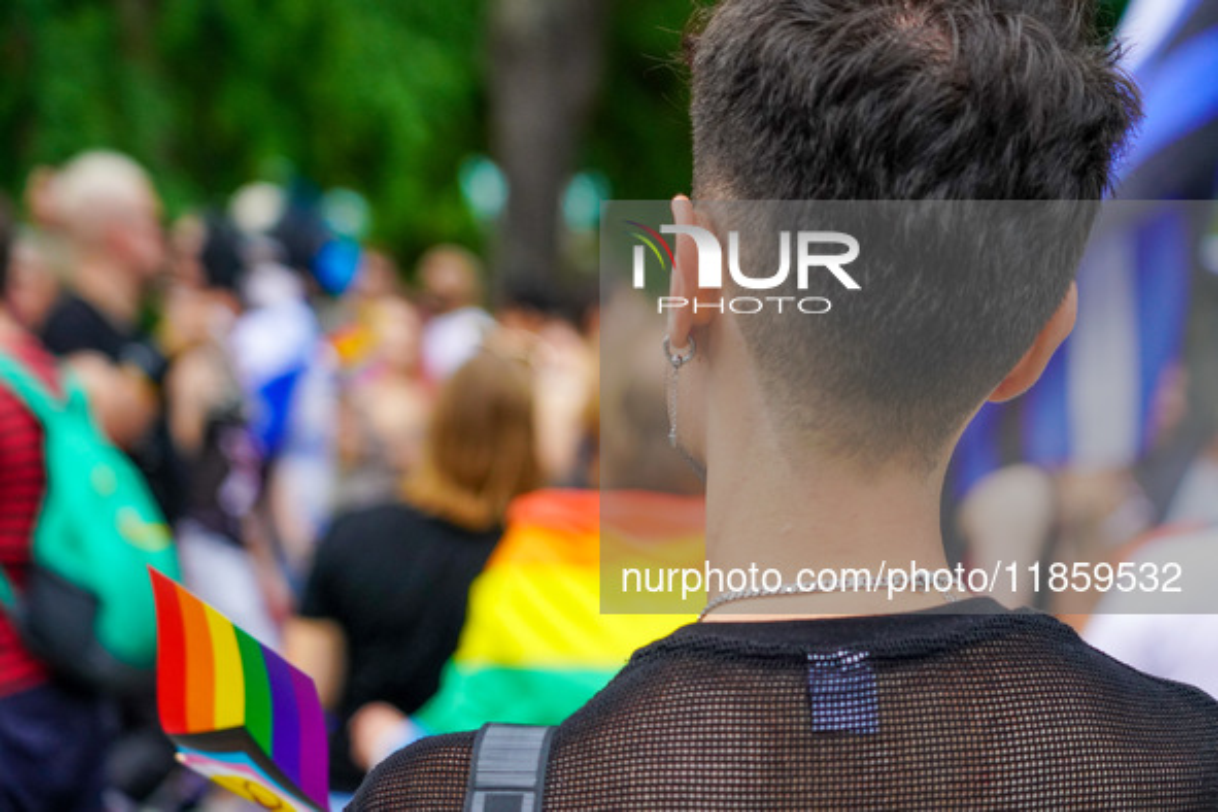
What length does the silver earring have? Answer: 4.6cm
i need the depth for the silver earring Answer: 93.9cm
